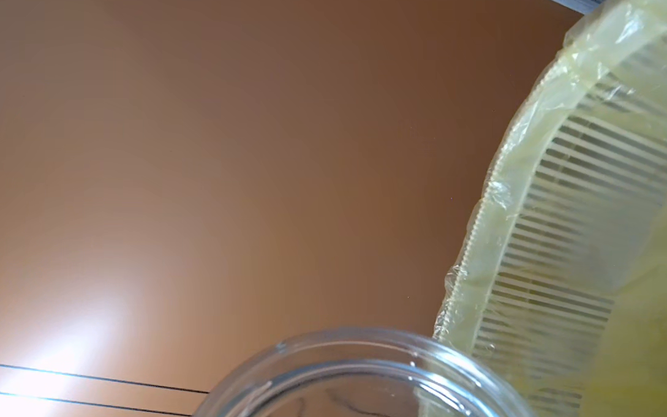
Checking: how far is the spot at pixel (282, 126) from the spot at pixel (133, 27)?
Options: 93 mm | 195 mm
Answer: 195 mm
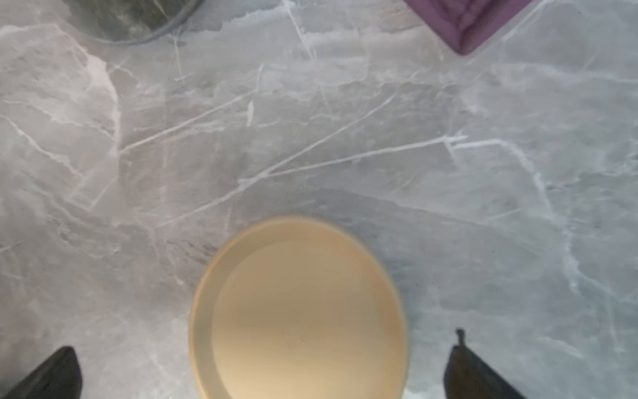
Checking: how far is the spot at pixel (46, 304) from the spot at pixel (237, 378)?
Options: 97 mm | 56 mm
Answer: 97 mm
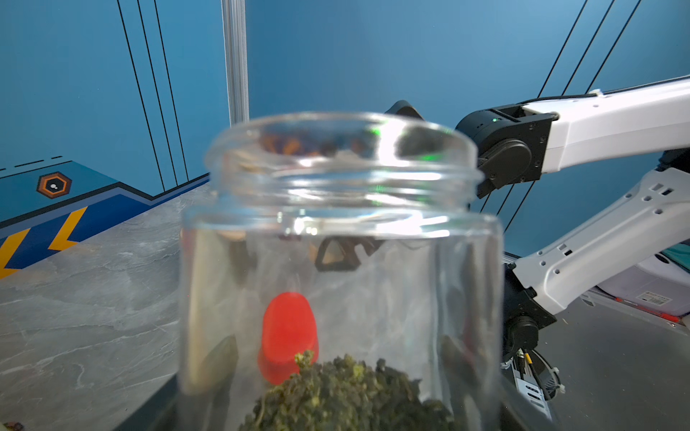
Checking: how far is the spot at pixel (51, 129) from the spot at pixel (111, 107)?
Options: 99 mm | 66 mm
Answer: 99 mm
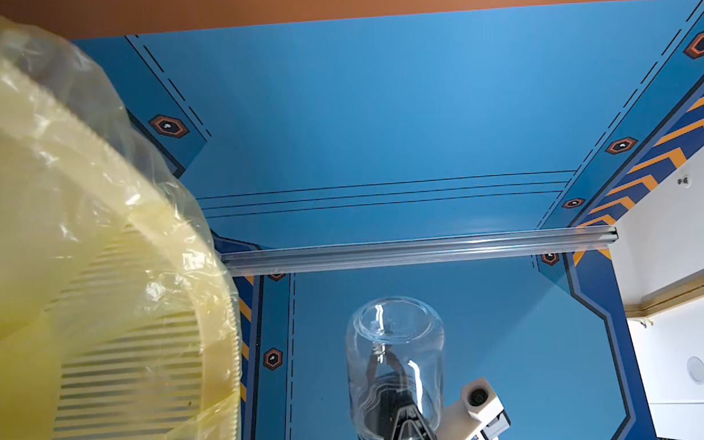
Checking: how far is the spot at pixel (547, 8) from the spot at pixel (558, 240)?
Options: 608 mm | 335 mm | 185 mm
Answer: 608 mm
